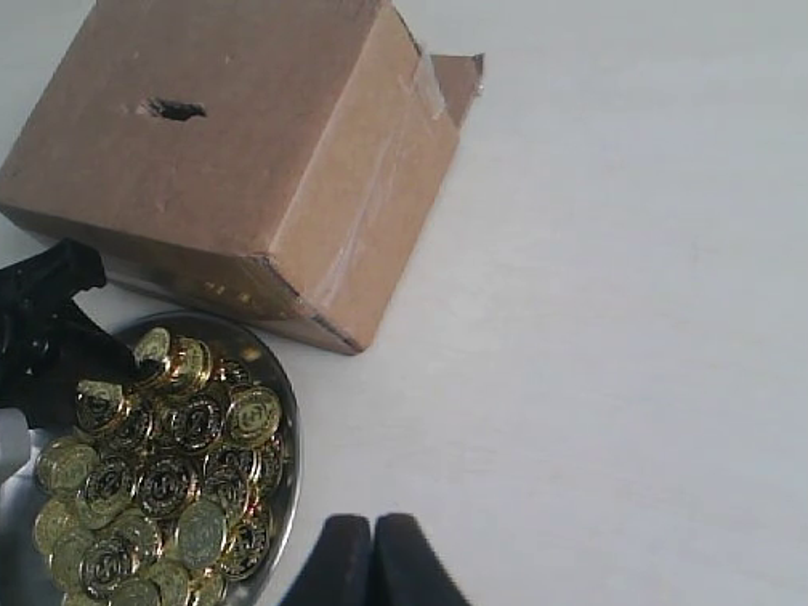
Taken left-right from the claw, the box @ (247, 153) is located 5.0cm left.
The approach-axis offset between the TCP and the box is 26.0cm.
In the gripper's camera frame, the direction toward the box is up.
